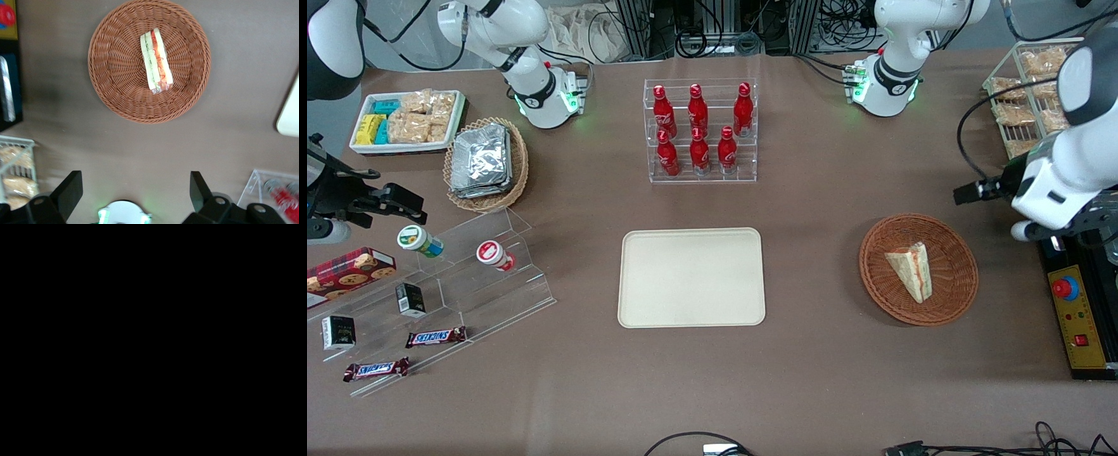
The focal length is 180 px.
The basket @ [114, 89] is at a depth of 509 mm.
Point [187, 175] is at a depth of 619 mm.
Point [79, 124] is at a depth of 572 mm.
Point [277, 117] is at a depth of 526 mm.
Point [272, 116] is at a depth of 525 mm.
Point [107, 120] is at a depth of 561 mm.
The distance between the lens and point [123, 90] is 514 mm.
Looking through the camera, point [91, 213] is about 712 mm away.
